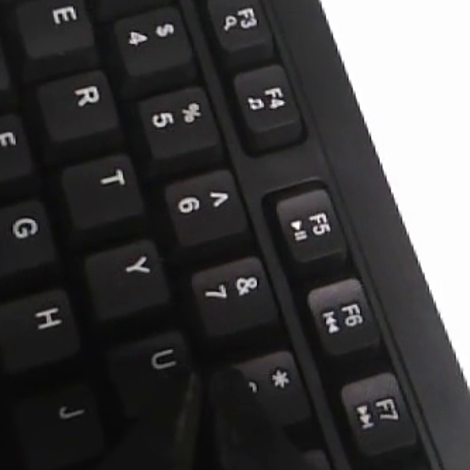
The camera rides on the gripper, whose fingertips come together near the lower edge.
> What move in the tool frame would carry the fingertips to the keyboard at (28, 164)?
3.5cm to the left; 4.3cm up; 4.0cm forward.
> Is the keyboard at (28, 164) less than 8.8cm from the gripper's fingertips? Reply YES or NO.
YES.
